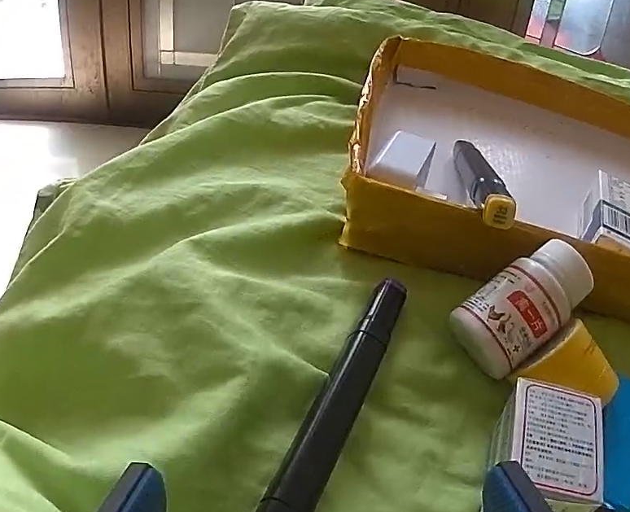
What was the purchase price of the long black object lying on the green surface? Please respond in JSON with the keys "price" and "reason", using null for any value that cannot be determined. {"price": null, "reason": "The price cannot be determined from the photo."}
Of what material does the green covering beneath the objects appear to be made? Woven fabric
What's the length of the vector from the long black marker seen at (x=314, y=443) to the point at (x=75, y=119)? approx. 150.1 cm
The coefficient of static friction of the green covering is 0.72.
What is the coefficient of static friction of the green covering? 0.72
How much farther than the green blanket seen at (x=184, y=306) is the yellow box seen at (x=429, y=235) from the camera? approx. 5.1 cm
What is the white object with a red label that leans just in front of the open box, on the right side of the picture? A capped bottle
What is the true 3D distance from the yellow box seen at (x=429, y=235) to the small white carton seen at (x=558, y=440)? approx. 11.2 cm
